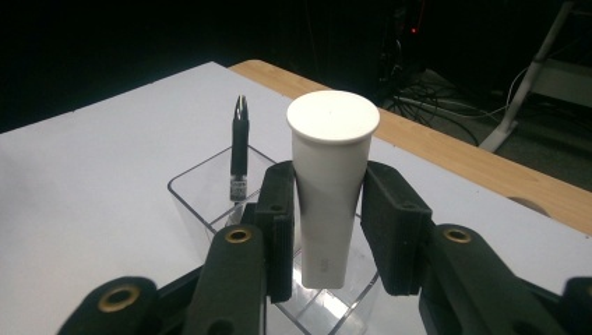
Can you tell if the black pen at [239, 150] is closer to the camera than the spot at [302, 14]? Write 1 for yes and 0 for no.
1

Need depth of the spot at [253, 169] from the camera.
214 mm.

Compared with the spot at [145, 228], is the spot at [394, 31] closer to the camera? Write 1 for yes and 0 for no.
0

